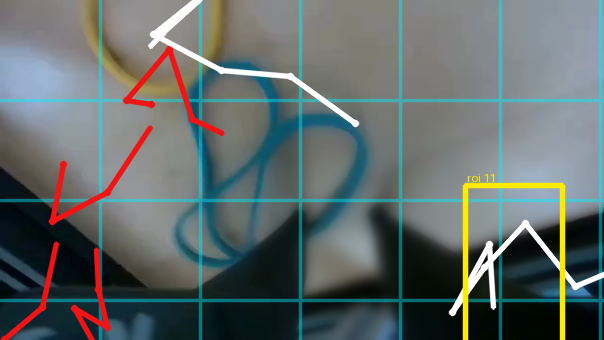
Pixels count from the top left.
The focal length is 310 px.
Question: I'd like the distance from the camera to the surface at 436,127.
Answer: 73 mm.

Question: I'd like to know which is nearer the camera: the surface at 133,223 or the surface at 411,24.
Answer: The surface at 411,24.

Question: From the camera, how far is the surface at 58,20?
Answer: 71 mm.

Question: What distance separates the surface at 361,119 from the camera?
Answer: 76 mm.

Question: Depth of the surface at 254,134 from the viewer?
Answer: 82 mm.

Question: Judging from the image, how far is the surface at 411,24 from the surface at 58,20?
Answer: 80 mm.

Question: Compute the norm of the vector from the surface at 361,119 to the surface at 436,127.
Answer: 18 mm.

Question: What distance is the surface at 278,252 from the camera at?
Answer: 74 mm.

